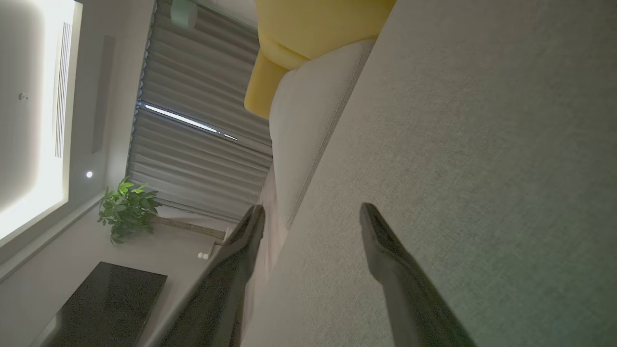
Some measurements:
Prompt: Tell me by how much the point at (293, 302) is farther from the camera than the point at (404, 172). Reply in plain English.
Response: It's 0.12m farther away.

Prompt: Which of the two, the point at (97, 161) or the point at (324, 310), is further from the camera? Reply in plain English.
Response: Probably the point at (97, 161).

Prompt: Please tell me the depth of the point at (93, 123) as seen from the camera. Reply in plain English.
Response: Depth: 2.99m.

